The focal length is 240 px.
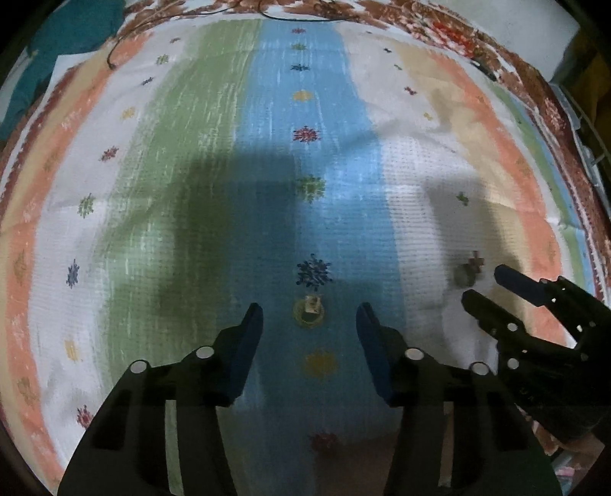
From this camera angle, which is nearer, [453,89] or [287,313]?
[287,313]

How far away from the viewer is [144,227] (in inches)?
5.16

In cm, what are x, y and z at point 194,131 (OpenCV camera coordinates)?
(-9.6, -10.1, 16.2)

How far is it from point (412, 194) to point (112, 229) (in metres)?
0.231

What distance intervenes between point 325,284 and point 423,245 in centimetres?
7.9

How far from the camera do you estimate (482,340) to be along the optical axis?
0.474 ft

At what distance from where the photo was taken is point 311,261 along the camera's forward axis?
0.146 metres

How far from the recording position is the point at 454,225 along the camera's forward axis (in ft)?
0.551

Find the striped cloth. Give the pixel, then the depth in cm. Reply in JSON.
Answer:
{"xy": [199, 160], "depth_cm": 15.4}

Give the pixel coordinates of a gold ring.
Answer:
(308, 312)

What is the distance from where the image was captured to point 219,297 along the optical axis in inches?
5.12

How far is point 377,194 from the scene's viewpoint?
6.49 inches

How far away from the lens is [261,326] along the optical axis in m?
0.112

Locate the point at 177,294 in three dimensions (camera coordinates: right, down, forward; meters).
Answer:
(-0.080, 0.026, 0.125)

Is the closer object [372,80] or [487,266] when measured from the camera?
[487,266]

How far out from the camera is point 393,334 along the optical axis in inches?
3.39

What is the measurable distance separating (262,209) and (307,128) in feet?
0.280

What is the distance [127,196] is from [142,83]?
17.7 cm
